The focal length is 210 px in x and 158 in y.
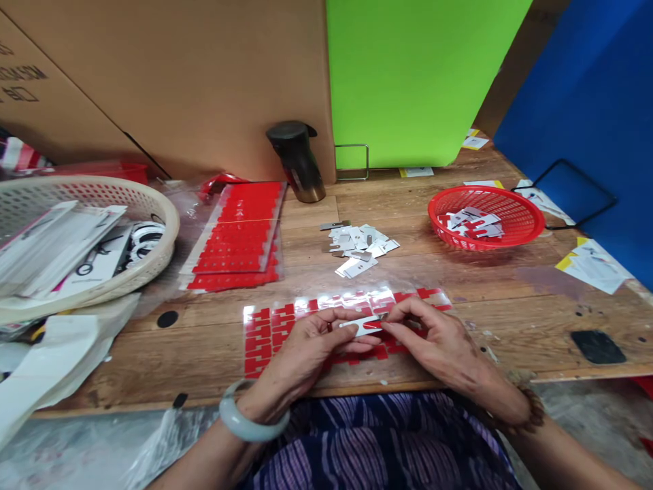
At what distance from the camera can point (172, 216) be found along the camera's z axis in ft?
1.27

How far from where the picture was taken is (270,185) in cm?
54.0

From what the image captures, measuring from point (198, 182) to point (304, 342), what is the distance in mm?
604

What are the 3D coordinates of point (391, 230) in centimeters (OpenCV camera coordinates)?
(13.0, -3.7, 41.5)

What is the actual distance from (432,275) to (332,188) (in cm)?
34.7

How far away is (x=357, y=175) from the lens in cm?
53.7

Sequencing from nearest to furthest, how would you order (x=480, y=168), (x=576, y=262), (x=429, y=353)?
(x=429, y=353) < (x=576, y=262) < (x=480, y=168)

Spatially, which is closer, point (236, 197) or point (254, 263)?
point (254, 263)

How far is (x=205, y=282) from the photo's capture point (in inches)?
15.74

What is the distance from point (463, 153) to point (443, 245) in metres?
0.40

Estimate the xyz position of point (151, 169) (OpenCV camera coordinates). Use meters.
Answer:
(-0.407, -0.233, 0.531)

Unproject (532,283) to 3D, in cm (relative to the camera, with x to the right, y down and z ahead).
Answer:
(32.8, 8.1, 31.4)

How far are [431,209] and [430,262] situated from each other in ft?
0.39

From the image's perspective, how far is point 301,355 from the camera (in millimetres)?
198

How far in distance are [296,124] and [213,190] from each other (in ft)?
1.19

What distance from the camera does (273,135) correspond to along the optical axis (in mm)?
354

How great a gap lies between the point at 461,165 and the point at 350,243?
1.359 ft

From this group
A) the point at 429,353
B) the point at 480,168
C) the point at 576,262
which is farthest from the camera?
the point at 480,168

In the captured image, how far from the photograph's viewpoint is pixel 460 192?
1.265ft

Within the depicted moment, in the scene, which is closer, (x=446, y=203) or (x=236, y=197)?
(x=446, y=203)

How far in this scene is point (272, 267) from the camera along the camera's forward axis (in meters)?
0.40

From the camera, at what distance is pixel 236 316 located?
14.01 inches

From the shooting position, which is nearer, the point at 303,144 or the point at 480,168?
the point at 303,144
